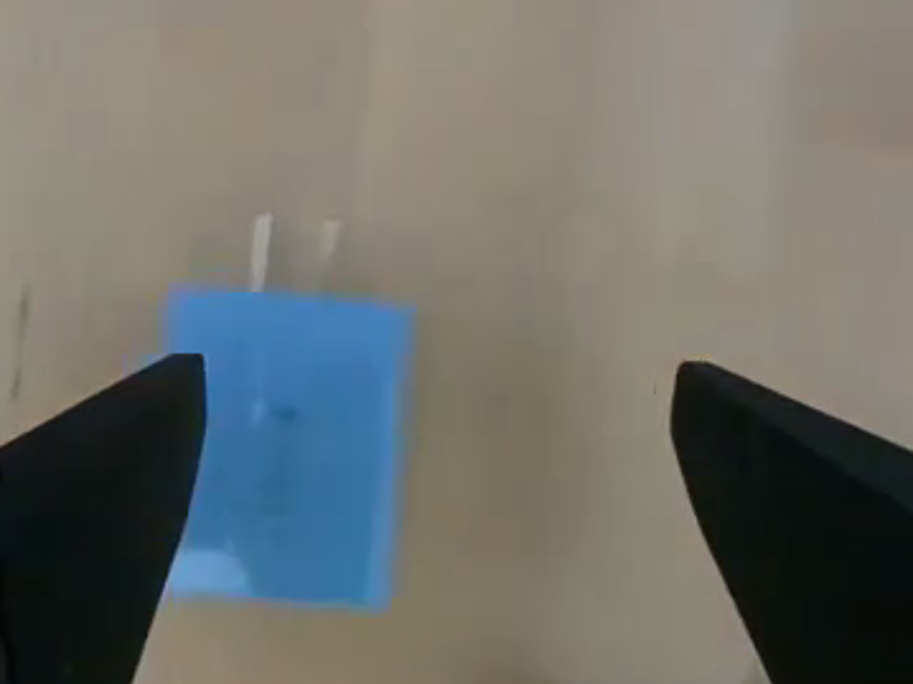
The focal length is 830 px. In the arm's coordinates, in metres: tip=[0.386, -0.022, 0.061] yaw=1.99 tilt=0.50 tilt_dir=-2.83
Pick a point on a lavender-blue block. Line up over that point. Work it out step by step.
Lavender-blue block: at (288, 448)
Where the gripper would land: (405, 387)
Offset right in the picture ≈ -0.021 m
Offset up in the picture ≈ -0.010 m
Picture right, in the arm's axes = (cos(yaw), sin(yaw)) = (cos(1.99), sin(1.99)) = (-0.407, 0.913)
Picture up, in the arm's axes = (-sin(yaw), cos(yaw)) = (-0.913, -0.407)
Move = offset right × picture right + offset up × picture up = -0.021 × (-0.407, 0.913) + (-0.010) × (-0.913, -0.407) = (0.018, -0.015) m
Goal = tip + move = (0.386, -0.022) + (0.018, -0.015) = (0.404, -0.037) m
Distance to move = √(0.018² + (-0.015)²) = 0.023 m
Already lined up (within 0.02 m)? 0.023 ≥ 0.02, so no
